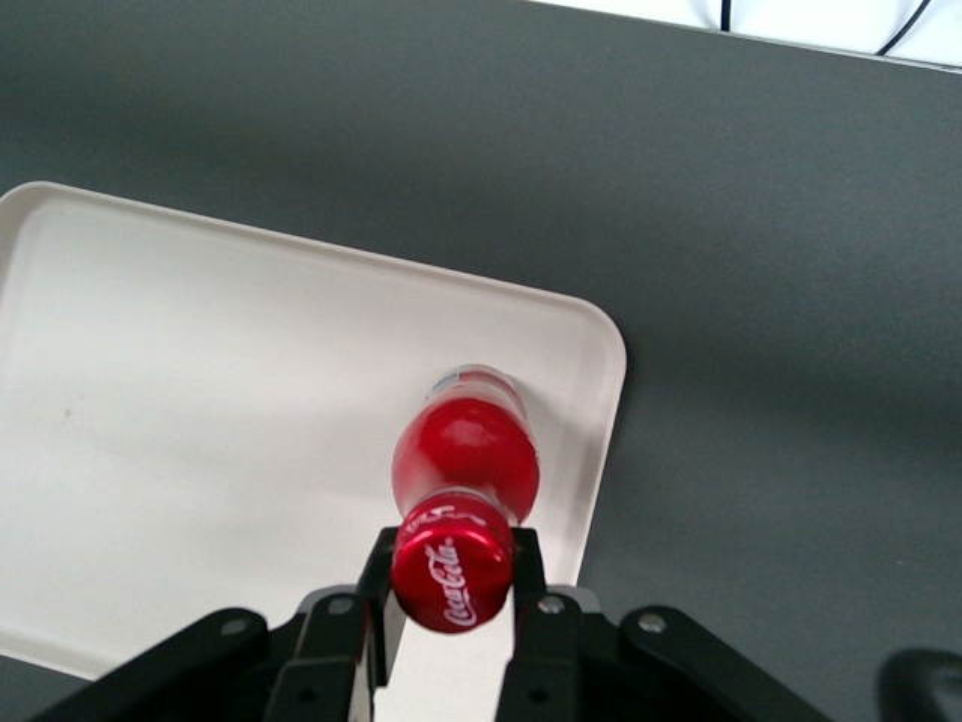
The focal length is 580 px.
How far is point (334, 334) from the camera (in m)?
0.329
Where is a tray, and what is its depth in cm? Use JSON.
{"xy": [215, 379], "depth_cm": 33.3}
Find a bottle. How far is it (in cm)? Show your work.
Position in the image: (466, 458)
Opposite edges: (395, 497), (533, 499)
Apparent span = sqrt((533 - 395)^2 + (499 - 497)^2) = 138 px
Actual span: about 4.2 cm
Depth = focal length * actual span / apparent span = 580 * 4.2 / 138 = 17.7 cm
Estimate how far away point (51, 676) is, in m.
0.332
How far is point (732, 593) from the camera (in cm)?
30.9
